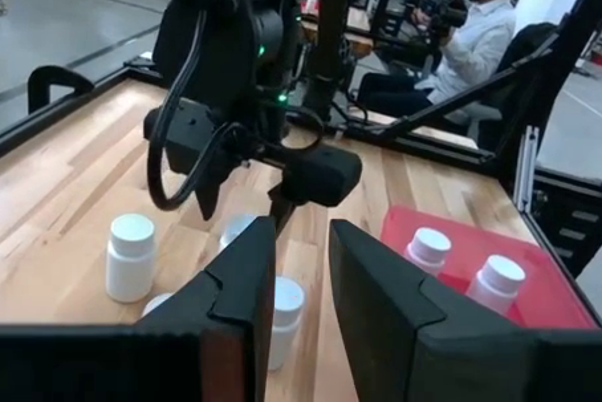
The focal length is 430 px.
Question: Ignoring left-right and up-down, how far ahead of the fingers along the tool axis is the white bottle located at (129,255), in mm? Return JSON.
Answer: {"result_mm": 208}

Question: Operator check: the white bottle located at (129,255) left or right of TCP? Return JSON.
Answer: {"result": "left"}

